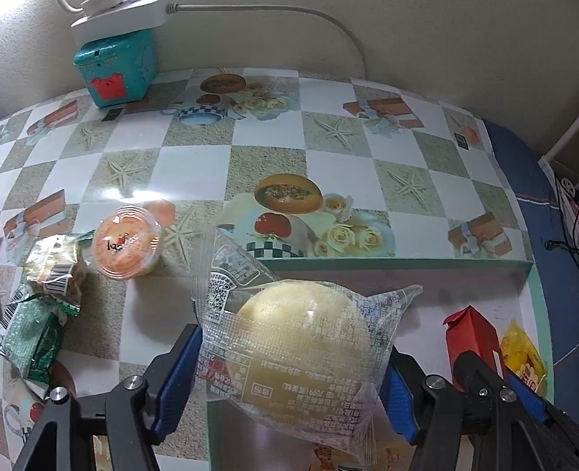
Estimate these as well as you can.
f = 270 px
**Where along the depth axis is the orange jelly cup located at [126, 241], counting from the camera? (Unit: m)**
Around 0.139 m.

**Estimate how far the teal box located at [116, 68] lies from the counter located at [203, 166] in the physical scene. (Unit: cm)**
Roughly 15.9 cm.

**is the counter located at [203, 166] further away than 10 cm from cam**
yes

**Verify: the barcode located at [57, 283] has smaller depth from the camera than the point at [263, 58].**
yes

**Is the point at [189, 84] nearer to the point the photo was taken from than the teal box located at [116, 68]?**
no

